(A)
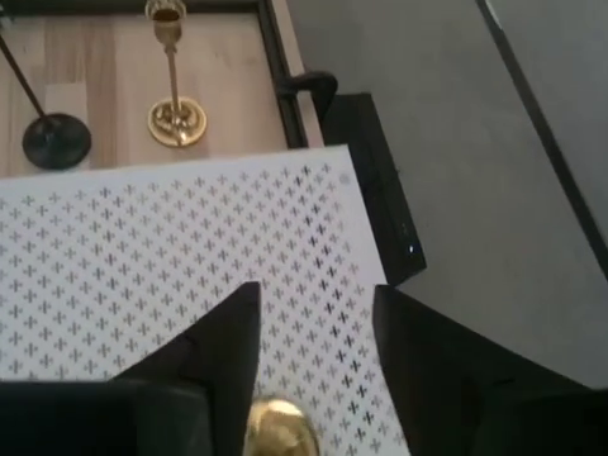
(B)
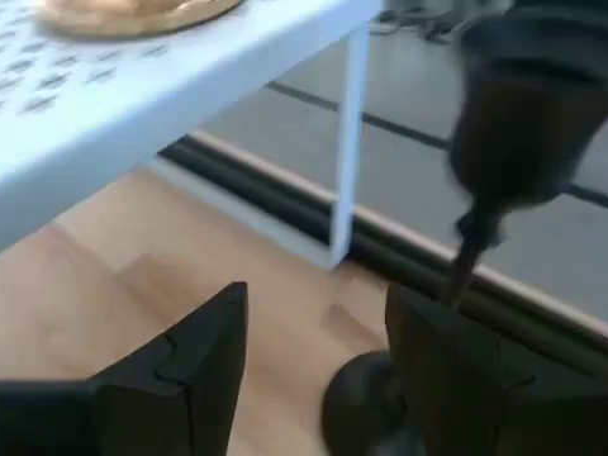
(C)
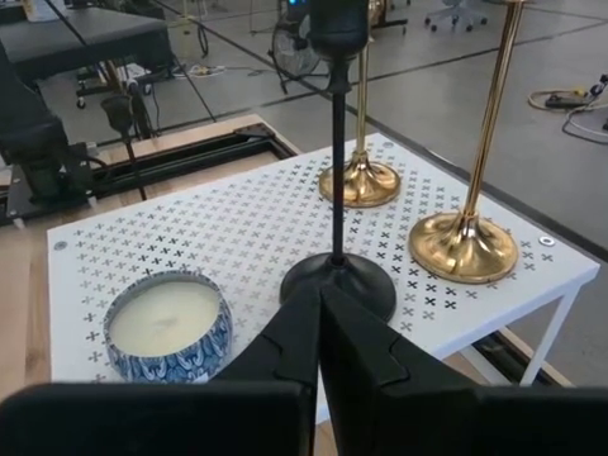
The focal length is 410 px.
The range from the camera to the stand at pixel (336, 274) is 0.231 m.
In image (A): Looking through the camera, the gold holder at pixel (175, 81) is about 0.405 m away.
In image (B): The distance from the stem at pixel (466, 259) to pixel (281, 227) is 0.176 m.
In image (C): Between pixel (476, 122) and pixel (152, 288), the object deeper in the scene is pixel (476, 122).
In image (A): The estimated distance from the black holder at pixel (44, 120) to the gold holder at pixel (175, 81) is 0.148 m.
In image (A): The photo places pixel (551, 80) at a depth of 1.895 m.
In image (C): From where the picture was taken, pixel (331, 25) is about 0.155 m away.
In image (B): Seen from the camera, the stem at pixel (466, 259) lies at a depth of 0.103 m.
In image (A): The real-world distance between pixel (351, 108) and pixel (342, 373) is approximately 0.796 m.
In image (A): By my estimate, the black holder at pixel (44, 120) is 0.416 m from the camera.
